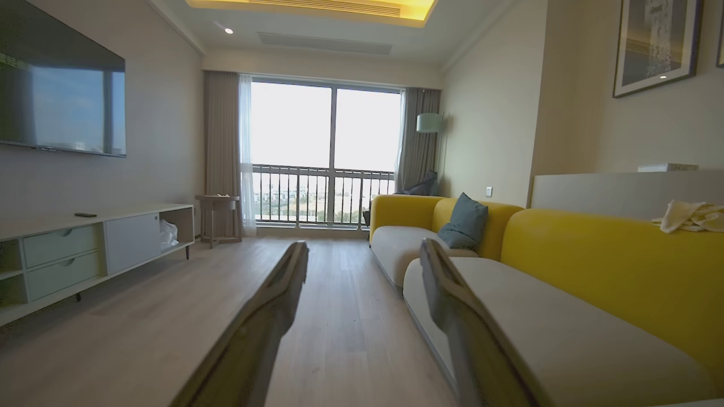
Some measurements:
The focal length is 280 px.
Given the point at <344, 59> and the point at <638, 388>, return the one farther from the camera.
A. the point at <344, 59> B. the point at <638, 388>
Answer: A
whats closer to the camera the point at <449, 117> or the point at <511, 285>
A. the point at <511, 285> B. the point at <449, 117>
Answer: A
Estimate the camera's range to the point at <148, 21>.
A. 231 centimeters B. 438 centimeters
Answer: A
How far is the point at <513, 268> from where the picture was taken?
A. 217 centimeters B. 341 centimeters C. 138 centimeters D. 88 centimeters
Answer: C
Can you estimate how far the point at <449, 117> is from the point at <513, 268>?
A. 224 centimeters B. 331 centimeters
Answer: A
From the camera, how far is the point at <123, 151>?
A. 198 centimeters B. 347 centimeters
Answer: A
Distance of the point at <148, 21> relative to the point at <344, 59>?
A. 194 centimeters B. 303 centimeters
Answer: A
